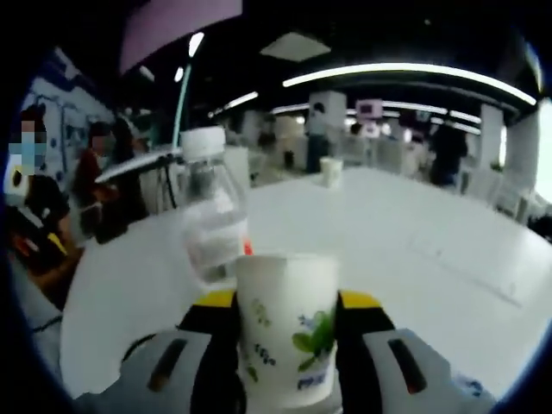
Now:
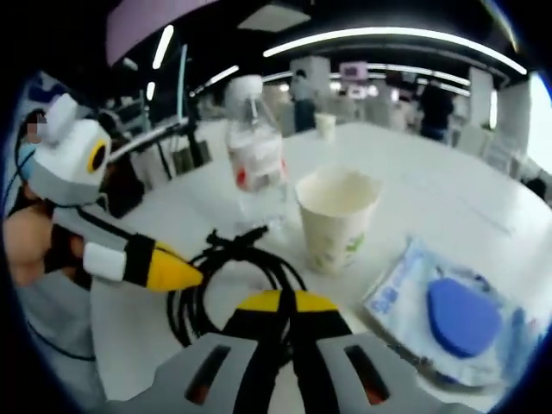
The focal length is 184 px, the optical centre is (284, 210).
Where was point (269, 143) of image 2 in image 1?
[223, 228]
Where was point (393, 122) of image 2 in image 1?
[404, 164]
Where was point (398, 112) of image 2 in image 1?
[409, 153]
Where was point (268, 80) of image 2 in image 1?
[285, 111]
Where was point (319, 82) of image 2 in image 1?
[335, 117]
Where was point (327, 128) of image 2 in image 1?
[331, 175]
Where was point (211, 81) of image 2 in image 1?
[230, 105]
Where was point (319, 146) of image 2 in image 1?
[320, 195]
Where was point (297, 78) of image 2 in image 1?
[314, 111]
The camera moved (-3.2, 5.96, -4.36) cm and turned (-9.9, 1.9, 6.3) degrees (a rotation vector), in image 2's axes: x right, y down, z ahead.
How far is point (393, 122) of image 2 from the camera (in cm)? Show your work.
In image 1: (404, 164)
Lens distortion: too large to triangulate
Depth by eye ~ 173.1 cm
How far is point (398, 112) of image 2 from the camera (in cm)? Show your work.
In image 1: (409, 153)
Lens distortion: too large to triangulate
Depth by eye ~ 171.0 cm
